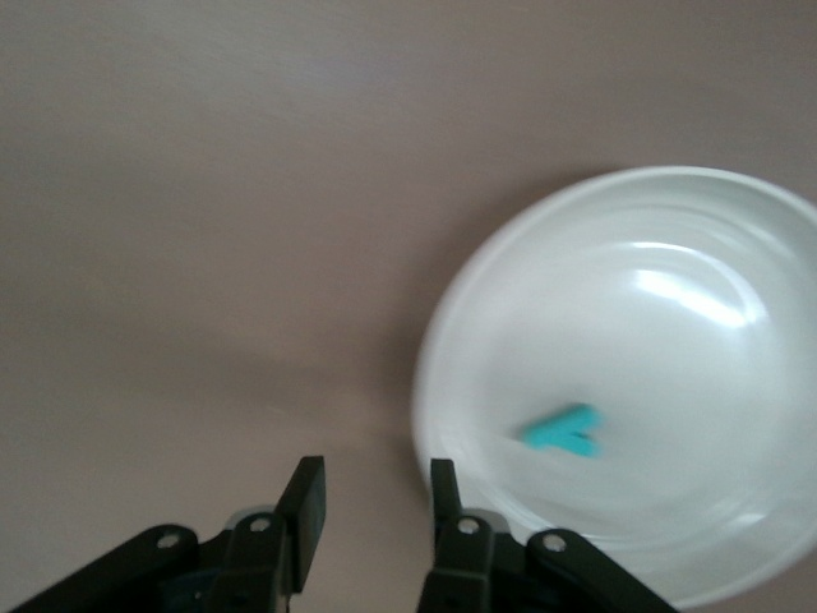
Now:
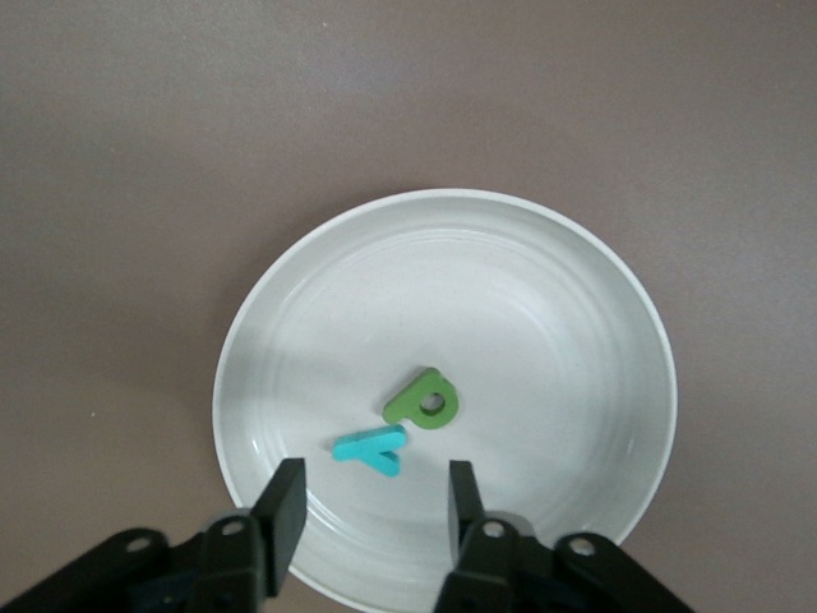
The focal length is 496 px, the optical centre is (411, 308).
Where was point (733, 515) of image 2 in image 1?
out of view
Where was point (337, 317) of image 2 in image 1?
[531, 303]
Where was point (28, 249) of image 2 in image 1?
[222, 246]
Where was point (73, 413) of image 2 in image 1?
[258, 408]
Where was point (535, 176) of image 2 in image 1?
[728, 156]
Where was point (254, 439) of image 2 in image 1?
[448, 429]
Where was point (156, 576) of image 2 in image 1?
on the gripper
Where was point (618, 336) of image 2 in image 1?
out of view
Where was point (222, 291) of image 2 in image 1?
[411, 282]
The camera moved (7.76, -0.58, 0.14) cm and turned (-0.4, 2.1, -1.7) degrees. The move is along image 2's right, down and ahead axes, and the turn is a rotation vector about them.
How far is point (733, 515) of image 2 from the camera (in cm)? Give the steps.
Match in image 1: out of view, so can't triangulate
Depth by eye ≈ 25.1 cm
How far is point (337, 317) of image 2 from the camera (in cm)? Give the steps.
Match in image 1: (531, 303)
Lens distortion: small
Without the rotation = (531, 303) rotated by (0.4, -2.1, 1.7) degrees = (512, 303)
Disparity in x = 512 − 337 = 175 px
Pixels from centre = 512 − 411 = 101 px
Depth = (focal length × move right − pixels from centre × move ahead) ÷ disparity = (496 × 7.76 − 101 × 0.14) ÷ 175 = (3848.96 − 14.14) ÷ 175 = 3834.82 ÷ 175 = 21.9 cm
